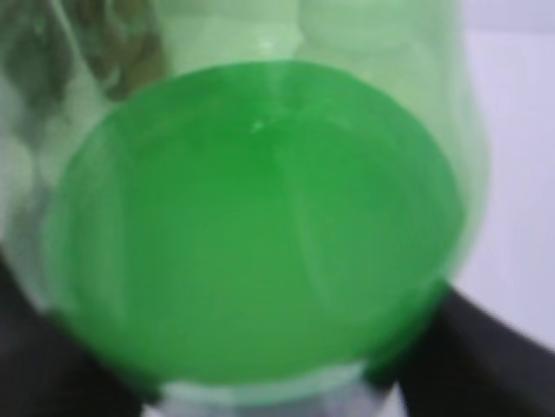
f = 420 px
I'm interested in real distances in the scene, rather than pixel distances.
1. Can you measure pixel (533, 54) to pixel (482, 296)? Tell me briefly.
Looks like 20 cm.
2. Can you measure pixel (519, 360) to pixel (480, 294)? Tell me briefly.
Looks like 14 cm.
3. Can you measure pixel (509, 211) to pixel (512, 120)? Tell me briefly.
Looks like 7 cm.
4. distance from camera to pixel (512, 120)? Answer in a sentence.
It's 26 cm away.
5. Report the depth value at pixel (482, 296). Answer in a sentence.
The depth is 20 cm.
